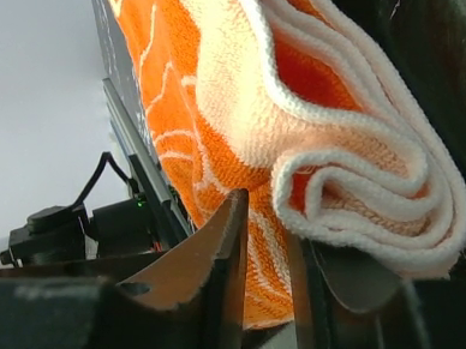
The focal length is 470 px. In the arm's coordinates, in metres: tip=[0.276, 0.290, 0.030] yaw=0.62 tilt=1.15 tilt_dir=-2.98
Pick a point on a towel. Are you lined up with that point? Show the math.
Towel: at (272, 97)
Where the gripper would land if lowered straight down: (267, 199)
Error right in the picture ≈ 0.021 m
Error up in the picture ≈ 0.043 m
Picture right, in the arm's axes = (cos(yaw), sin(yaw)) = (cos(0.62), sin(0.62)) = (0.814, 0.581)
Picture up, in the arm's axes = (-sin(yaw), cos(yaw)) = (-0.581, 0.814)
Move = error right × picture right + error up × picture up = 0.021 × (0.814, 0.581) + 0.043 × (-0.581, 0.814) = (-0.008, 0.047) m
New position = tip + move = (0.276, 0.290) + (-0.008, 0.047) = (0.268, 0.337) m
Distance to move = √((-0.008)² + 0.047²) = 0.048 m
Lined up (within 0.02 m)? 0.048 ≥ 0.02, so no
